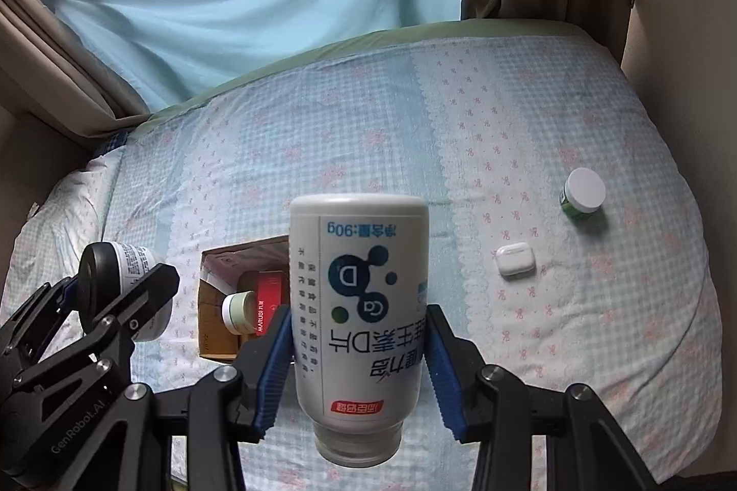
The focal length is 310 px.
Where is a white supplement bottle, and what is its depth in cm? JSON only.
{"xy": [357, 309], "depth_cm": 8.5}
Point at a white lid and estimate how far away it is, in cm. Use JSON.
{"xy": [581, 194], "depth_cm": 36.8}
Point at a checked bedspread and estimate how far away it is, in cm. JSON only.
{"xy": [533, 141], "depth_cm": 46.8}
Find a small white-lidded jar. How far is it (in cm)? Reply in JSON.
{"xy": [238, 311], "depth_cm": 44.4}
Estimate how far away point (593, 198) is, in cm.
36.0
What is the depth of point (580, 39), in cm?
50.5
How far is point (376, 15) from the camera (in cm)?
81.7
